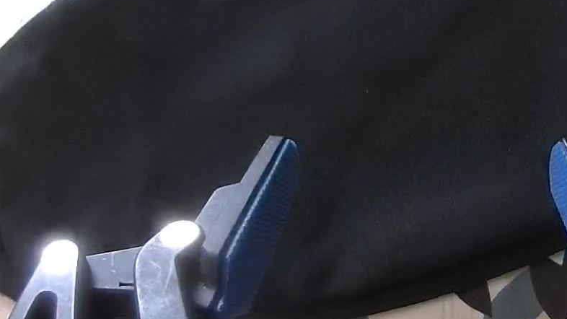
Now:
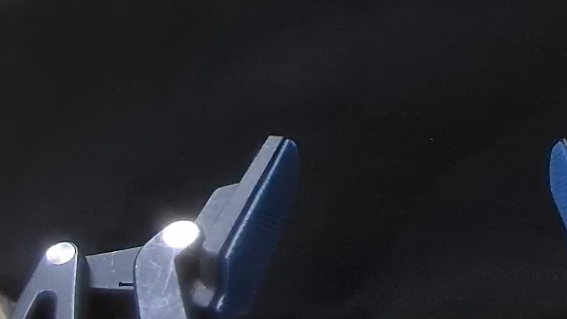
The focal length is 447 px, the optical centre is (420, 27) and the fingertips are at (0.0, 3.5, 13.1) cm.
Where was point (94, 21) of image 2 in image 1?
[93, 69]
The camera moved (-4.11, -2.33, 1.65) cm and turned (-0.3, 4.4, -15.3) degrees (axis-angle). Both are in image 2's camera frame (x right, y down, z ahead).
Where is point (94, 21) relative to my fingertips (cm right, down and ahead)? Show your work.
Match in image 1: (93, 69)
Lens distortion: too large to triangulate
Depth ≈ 15.7 cm
Right of the camera ≈ -14.2 cm
Down from the camera ≈ -0.3 cm
Offset = (right, down, depth) - fingertips = (-14.2, -0.3, 15.7) - (0.0, 3.5, 13.1) = (-14.2, -3.8, 2.6) cm
Would the fingertips close on that exact spot? no
